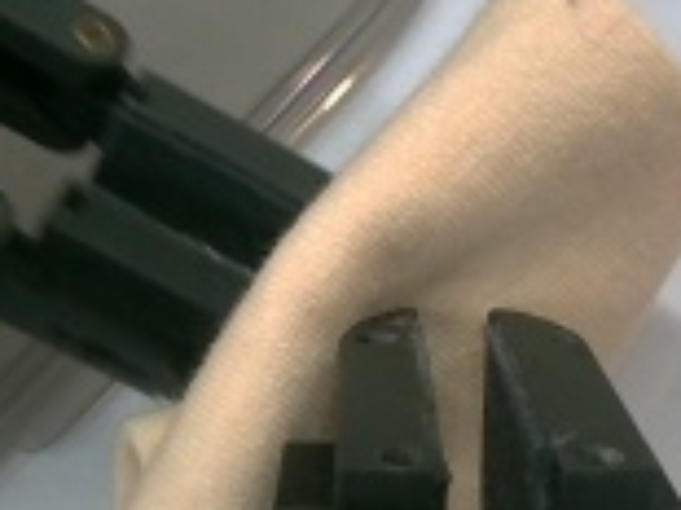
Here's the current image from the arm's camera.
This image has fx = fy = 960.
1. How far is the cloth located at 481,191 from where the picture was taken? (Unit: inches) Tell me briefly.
3.5 inches, roughly.
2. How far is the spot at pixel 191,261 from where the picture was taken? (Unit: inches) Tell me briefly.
4.5 inches, roughly.
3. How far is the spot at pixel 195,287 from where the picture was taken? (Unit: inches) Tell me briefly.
4.5 inches, roughly.
